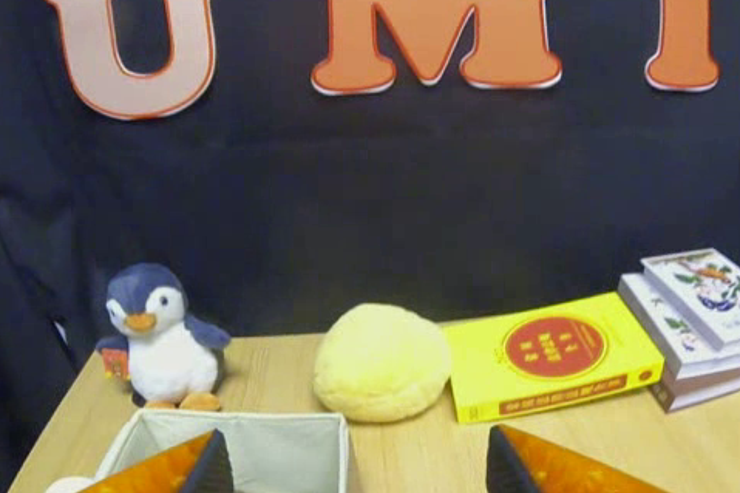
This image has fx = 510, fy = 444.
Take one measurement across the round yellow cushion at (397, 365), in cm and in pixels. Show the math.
True span ≈ 15.5 cm
Edge pixels: (315, 359), (452, 369)
Apparent span = √((452 − 315)² + (369 − 359)²) = 137 px
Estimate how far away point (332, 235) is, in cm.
78.7
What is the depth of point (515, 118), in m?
0.694
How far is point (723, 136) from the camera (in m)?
0.690
